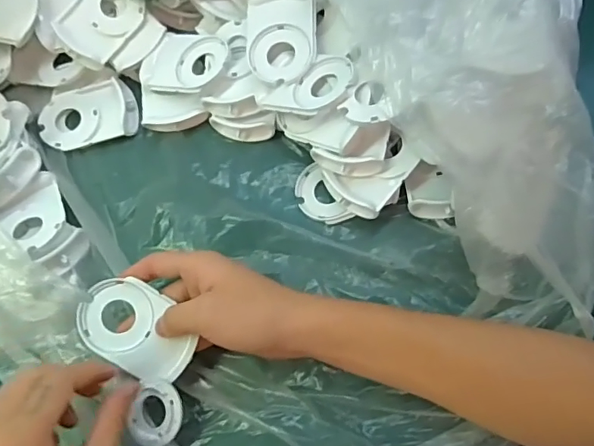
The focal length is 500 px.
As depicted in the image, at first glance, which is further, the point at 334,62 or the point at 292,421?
the point at 334,62

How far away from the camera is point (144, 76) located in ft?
1.481

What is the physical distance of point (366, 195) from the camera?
15.25 inches

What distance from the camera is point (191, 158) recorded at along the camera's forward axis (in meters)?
0.434

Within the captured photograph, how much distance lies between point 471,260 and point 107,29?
1.217ft

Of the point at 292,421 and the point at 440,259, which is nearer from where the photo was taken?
the point at 292,421

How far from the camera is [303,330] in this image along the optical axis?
0.311 m

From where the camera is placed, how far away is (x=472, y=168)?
330mm

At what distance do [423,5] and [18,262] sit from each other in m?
0.334

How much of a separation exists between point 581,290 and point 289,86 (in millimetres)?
263

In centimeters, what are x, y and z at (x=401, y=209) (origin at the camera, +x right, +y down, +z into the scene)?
(8.5, -1.1, 39.3)

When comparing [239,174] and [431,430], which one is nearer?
[431,430]

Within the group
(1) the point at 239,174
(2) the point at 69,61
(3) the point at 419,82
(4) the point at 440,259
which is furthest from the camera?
(2) the point at 69,61

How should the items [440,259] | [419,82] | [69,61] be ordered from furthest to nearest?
[69,61] → [440,259] → [419,82]

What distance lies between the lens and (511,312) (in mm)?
353

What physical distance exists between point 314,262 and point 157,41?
24.9 centimetres

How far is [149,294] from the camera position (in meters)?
0.359

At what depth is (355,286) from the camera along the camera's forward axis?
38.2 cm

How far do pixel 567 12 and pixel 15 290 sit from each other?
0.445 meters

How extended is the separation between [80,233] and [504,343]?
1.071 feet

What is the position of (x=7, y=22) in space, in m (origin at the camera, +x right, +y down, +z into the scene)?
(-0.247, -0.172, 0.443)

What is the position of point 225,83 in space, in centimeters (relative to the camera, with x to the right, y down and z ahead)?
(-6.1, -12.0, 43.2)

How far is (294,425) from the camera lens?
1.070ft
